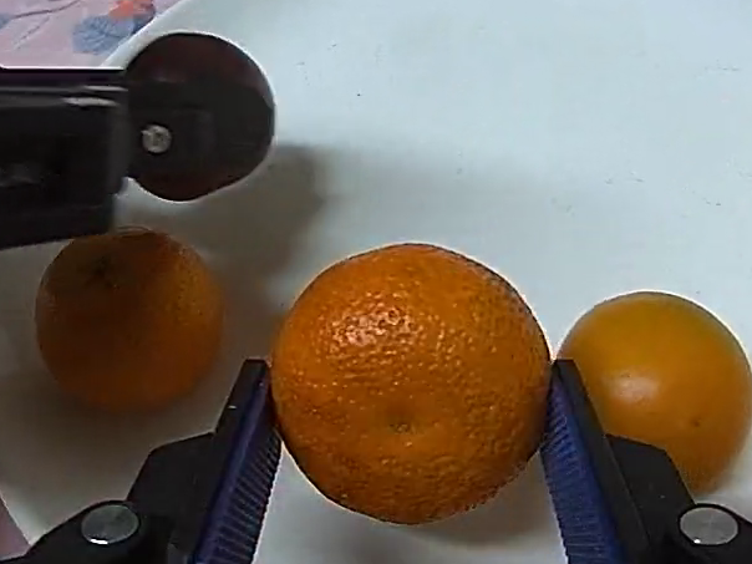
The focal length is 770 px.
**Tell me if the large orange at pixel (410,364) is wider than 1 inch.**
yes

